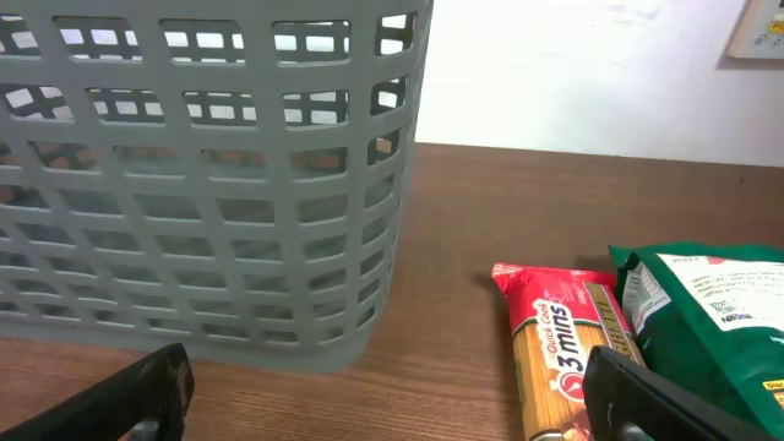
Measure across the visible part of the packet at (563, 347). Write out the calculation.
Physical size: about 7.9 cm
Edges: (515, 357), (630, 334)
Size in pixels = sqrt((630 - 515)^2 + (357 - 334)^2) = 117 px
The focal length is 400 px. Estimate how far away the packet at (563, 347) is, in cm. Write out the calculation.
Distance = focal length * physical size / size in pixels = 400 * 7.9 / 117 = 27.0 cm
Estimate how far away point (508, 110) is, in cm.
56.6
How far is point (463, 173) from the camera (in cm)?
52.1
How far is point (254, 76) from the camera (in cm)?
12.8
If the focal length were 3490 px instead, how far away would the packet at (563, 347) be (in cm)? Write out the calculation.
Distance = focal length * physical size / size in pixels = 3490 * 7.9 / 117 = 235.6 cm
